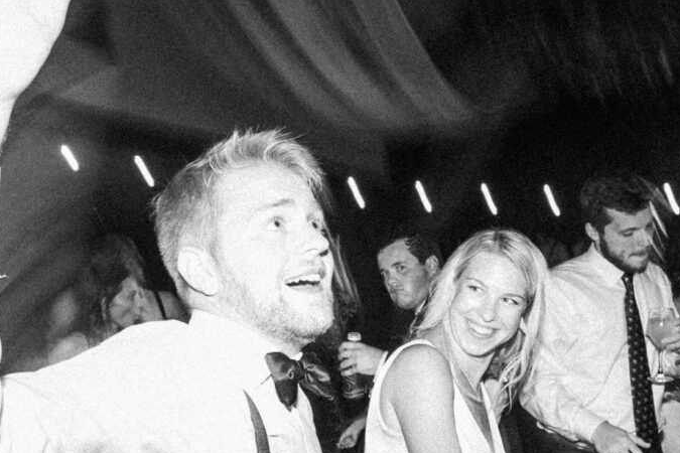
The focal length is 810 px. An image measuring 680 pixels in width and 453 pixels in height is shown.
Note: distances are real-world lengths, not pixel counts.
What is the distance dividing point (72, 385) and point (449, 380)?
91 centimetres

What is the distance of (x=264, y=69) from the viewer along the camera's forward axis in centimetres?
825

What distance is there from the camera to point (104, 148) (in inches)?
368

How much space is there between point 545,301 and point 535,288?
0.21m

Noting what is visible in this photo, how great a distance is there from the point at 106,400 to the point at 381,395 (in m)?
0.93

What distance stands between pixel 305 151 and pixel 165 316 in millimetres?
2967

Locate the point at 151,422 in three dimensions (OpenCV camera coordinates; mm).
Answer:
(-250, 267, 1113)

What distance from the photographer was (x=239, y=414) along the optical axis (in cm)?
120

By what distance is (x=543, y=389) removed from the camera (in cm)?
299

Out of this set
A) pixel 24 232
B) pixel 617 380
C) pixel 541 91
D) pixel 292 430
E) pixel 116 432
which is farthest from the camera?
pixel 541 91

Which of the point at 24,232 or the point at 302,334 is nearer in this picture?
the point at 302,334

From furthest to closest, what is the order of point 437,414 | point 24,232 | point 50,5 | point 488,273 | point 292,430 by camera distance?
1. point 24,232
2. point 488,273
3. point 437,414
4. point 292,430
5. point 50,5

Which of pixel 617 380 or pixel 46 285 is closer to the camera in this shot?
pixel 617 380

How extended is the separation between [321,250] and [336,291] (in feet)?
4.53

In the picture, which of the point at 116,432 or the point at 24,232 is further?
the point at 24,232

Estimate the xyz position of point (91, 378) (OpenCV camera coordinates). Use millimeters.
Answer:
(-325, 205, 1110)

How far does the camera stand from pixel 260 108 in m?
8.98

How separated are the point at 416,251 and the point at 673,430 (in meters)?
1.51

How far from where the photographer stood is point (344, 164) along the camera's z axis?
10.6 meters

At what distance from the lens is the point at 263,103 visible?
896cm

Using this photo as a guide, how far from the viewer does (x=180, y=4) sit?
6789 millimetres

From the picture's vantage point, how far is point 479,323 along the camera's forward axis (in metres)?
2.13

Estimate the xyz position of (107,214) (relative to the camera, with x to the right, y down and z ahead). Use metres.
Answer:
(-2.50, -0.09, 9.35)
